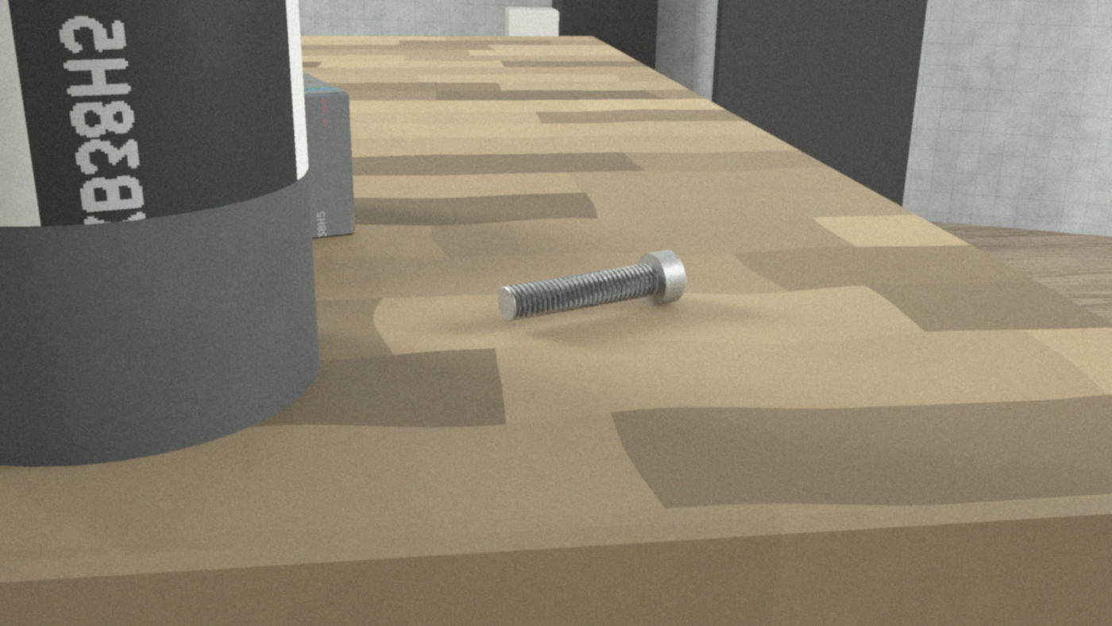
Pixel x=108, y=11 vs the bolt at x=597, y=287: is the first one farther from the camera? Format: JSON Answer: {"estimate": false}
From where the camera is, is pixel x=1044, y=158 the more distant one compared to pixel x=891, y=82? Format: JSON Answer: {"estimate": true}
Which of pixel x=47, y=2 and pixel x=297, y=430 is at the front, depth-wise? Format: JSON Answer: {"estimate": "pixel x=47, y=2"}
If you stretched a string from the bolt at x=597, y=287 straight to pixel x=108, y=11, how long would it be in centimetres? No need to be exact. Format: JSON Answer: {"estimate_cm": 12}
